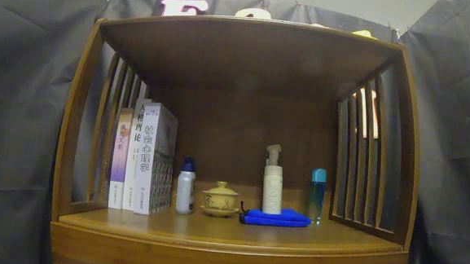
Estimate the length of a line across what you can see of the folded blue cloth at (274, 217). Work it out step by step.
Real span ≈ 14.6 cm
Endpoints: (239, 217), (309, 217)
Span in the image = 309 - 239 = 70 px
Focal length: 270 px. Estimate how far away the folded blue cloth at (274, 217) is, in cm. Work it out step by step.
Distance = focal length × real span / span in the image = 270 × 14.6 / 70 = 56.3 cm
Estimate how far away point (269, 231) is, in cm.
45.6
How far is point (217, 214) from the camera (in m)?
0.580
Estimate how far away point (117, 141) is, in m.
0.537
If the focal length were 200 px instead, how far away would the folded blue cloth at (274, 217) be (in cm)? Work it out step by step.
Distance = focal length × real span / span in the image = 200 × 14.6 / 70 = 41.7 cm
